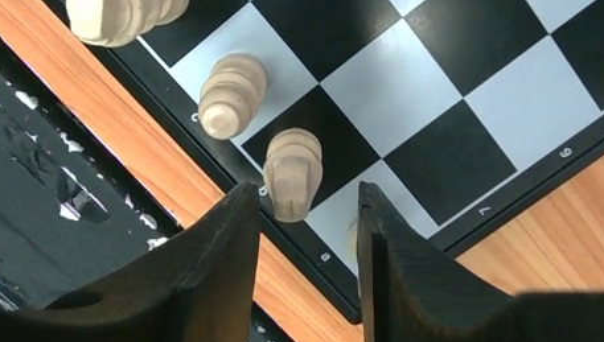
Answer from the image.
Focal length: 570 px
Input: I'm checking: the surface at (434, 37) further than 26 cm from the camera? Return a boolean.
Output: False
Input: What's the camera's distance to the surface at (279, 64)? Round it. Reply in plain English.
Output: From the lens, the surface at (279, 64) is about 17 cm away.
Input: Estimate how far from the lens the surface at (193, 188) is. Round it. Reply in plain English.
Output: The distance from the camera to the surface at (193, 188) is 20 cm.
